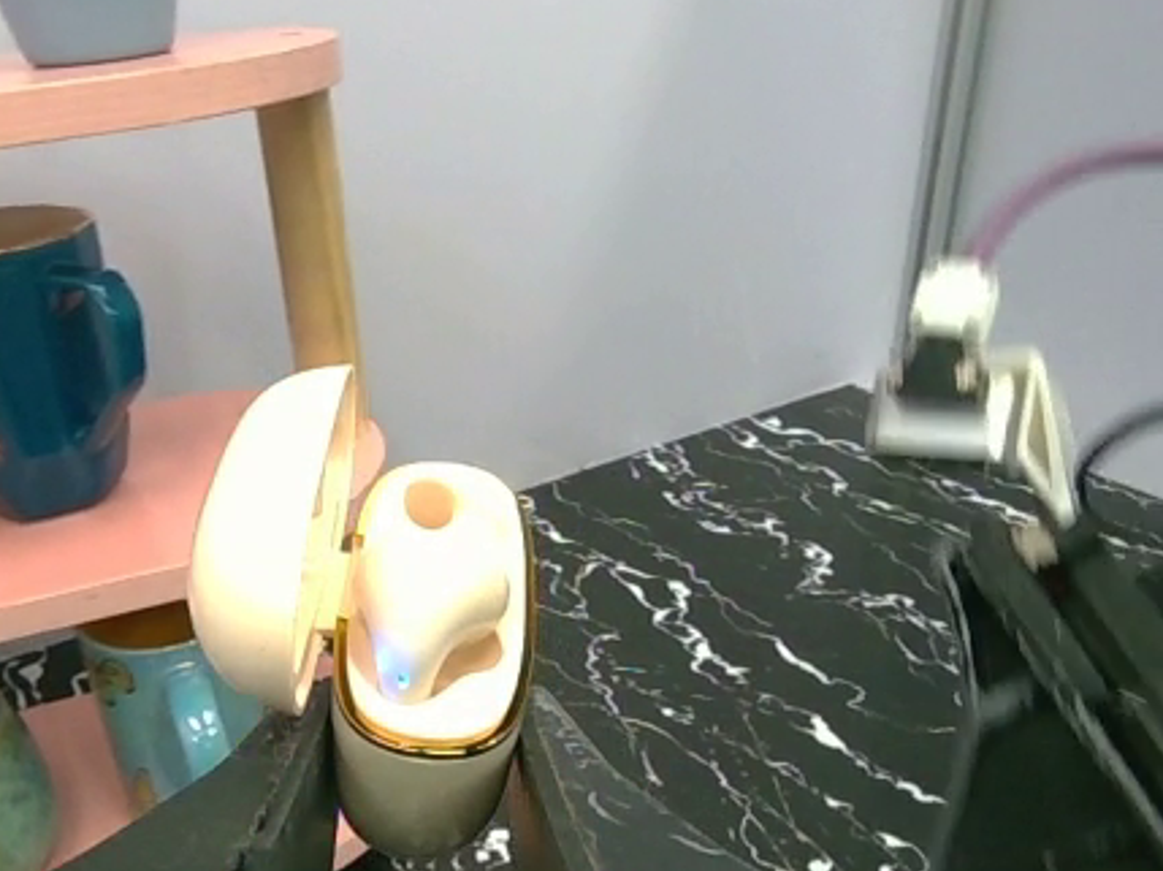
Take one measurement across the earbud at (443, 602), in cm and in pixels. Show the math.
True span ≈ 1.7 cm
Endpoints: (367, 623), (509, 586)
Apparent span = √((509 - 367)² + (623 - 586)²) = 147 px
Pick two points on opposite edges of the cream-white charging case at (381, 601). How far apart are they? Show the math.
True span ≈ 4.9 cm
Endpoints: (235, 431), (511, 752)
Apparent span = √((511 - 235)² + (752 - 431)²) = 423 px
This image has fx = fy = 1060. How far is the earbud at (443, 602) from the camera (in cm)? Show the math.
Depth = focal length · true span / apparent span = 1060 · 1.7 / 147 = 12.3 cm
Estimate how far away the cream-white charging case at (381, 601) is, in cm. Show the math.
Depth = focal length · true span / apparent span = 1060 · 4.9 / 423 = 12.3 cm
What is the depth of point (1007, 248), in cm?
87.9
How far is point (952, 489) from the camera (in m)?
0.79
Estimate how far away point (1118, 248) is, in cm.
80.0
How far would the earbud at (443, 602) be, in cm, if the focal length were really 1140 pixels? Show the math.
Depth = focal length · true span / apparent span = 1140 · 1.7 / 147 = 13.2 cm
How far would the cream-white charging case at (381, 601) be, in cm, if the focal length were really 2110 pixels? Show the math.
Depth = focal length · true span / apparent span = 2110 · 4.9 / 423 = 24.4 cm
